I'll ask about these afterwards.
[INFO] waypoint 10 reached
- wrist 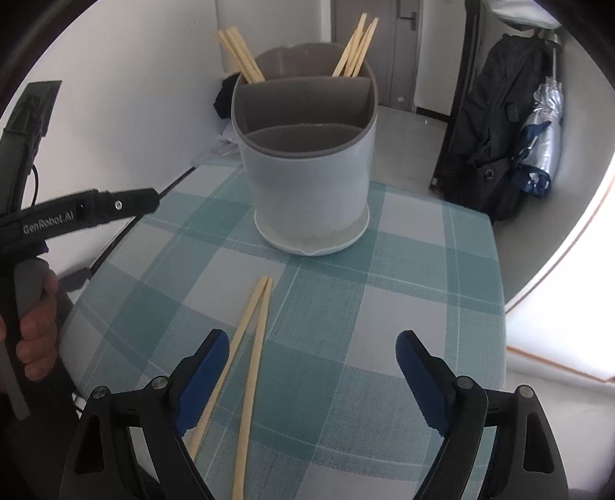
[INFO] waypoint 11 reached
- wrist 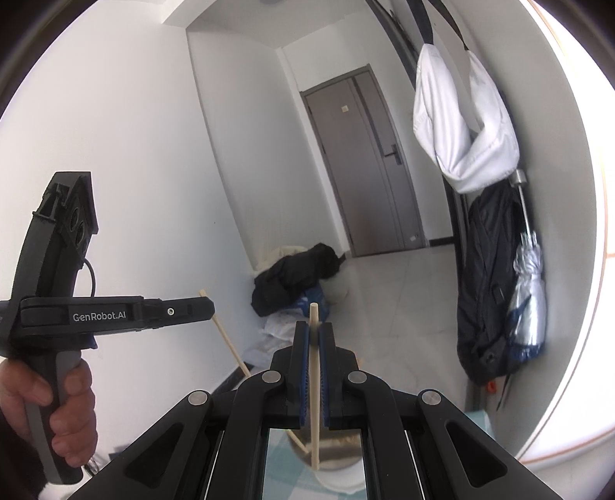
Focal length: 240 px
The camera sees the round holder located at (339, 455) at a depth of twenty centimetres.
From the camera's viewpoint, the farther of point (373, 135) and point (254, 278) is point (373, 135).
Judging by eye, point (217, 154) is one hundred thirty-three centimetres from the camera.
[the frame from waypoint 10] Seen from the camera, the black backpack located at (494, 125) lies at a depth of twenty-seven centimetres.
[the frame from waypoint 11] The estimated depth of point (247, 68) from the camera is one hundred sixty-seven centimetres.
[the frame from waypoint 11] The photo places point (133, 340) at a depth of seventy-six centimetres.
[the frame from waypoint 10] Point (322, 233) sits twenty centimetres from the camera.
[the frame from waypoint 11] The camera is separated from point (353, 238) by two hundred sixty-five centimetres.
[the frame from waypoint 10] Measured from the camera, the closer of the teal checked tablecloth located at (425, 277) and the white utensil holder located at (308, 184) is the white utensil holder.
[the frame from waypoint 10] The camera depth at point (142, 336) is sixteen centimetres.
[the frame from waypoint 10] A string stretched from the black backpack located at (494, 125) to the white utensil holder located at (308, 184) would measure thirty-eight centimetres.
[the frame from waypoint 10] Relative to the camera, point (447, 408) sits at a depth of five centimetres.
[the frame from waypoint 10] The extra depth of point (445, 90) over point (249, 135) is one hundred forty-two centimetres.
